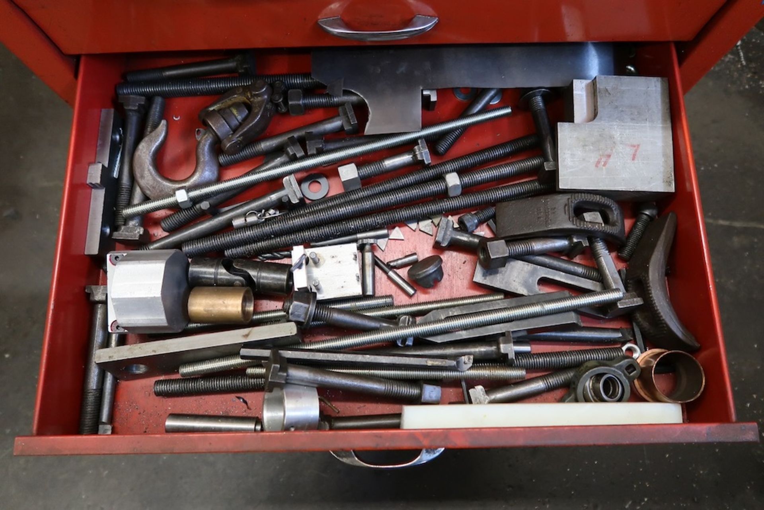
> From this photo, how wide is the brass bushing near x=681, y=375?
(1) 2.8 centimeters
(2) 5.7 centimeters
(2)
> The chrome drawer handle near x=378, y=36 length?
(1) 20.4 centimeters
(2) 43.8 centimeters
(3) 9.5 centimeters
(3)
> what's the real distance the chrome drawer handle near x=378, y=36 to the brass bushing near x=681, y=375
(1) 40.1 centimeters
(2) 27.0 centimeters
(1)
> From the camera, how far is the chrome drawer handle near x=378, y=36?
(1) 54.9 centimeters
(2) 77.7 centimeters
(1)
